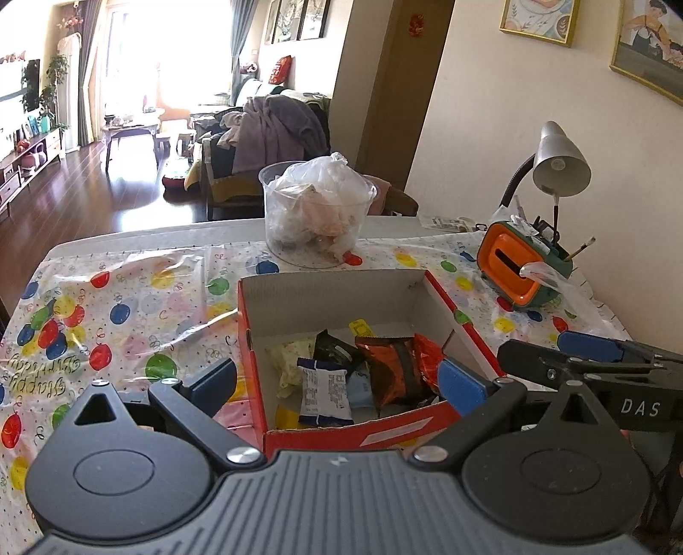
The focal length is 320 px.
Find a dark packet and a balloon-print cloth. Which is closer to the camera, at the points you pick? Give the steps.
Dark packet: pixel (397, 382), depth ≈ 35.6 cm
Balloon-print cloth: pixel (126, 319), depth ≈ 41.9 cm
Comparison: 35.6 < 41.9
Closer: dark packet
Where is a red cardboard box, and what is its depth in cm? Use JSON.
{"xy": [278, 307], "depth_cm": 43.1}
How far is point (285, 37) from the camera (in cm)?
262.7
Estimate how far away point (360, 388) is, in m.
0.390
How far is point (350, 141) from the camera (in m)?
2.221
